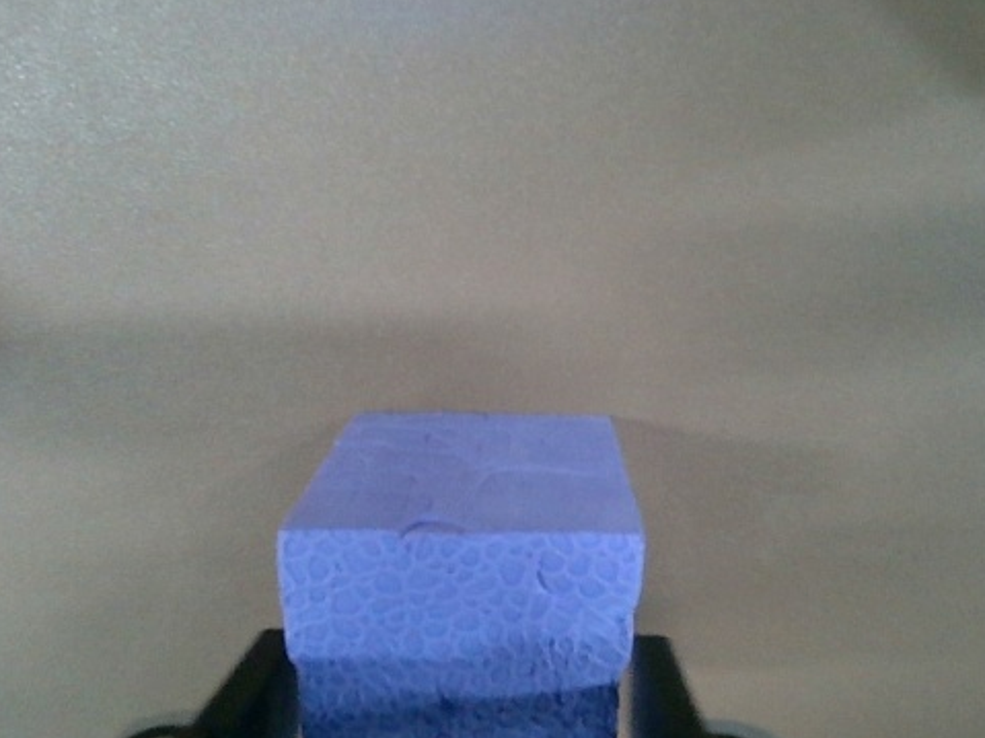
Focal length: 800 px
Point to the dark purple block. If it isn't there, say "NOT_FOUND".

(463,504)

